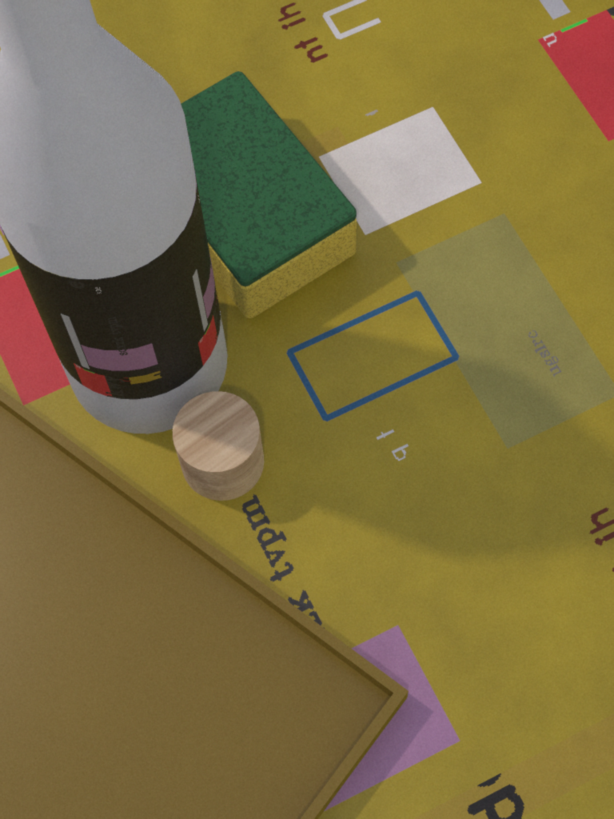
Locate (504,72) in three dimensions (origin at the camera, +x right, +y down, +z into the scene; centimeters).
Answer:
(10.2, -17.5, 73.4)

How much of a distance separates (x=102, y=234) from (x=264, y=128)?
20.4 cm

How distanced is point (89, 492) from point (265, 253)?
0.14 metres

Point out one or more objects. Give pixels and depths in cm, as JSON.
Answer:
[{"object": "sponge", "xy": [262, 197], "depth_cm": 66.2}]

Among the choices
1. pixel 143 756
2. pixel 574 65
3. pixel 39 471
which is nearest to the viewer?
pixel 143 756

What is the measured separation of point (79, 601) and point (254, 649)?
81mm

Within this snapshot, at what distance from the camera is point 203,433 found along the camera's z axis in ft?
2.03

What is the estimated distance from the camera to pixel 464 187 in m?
0.71

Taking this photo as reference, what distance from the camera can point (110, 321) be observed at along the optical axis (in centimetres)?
55.3

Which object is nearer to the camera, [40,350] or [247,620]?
[247,620]

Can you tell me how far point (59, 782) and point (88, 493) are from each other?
0.422 ft

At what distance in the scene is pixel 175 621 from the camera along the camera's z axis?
620 millimetres

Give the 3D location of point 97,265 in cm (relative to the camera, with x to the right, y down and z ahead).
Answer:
(-7.6, -5.2, 51.3)

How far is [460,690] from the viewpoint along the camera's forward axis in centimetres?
60.8

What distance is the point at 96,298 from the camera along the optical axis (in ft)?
1.76

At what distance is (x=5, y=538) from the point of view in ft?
2.09

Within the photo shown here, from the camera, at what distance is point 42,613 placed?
2.046 feet

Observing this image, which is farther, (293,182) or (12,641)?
(293,182)
